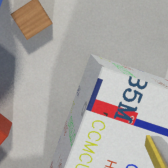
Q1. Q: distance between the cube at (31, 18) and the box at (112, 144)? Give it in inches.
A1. The cube at (31, 18) and the box at (112, 144) sit about 3.5 in from each other.

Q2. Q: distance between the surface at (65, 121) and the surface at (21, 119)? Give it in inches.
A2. The surface at (65, 121) and the surface at (21, 119) sit about 1.2 in from each other.

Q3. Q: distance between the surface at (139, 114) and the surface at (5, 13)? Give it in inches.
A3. The surface at (139, 114) and the surface at (5, 13) sit about 4.3 in from each other.

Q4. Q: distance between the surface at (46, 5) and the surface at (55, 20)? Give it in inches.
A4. The surface at (46, 5) and the surface at (55, 20) sit about 0.4 in from each other.

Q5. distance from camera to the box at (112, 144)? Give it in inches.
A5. Along the camera's viewing axis, the box at (112, 144) is 7.8 in out.

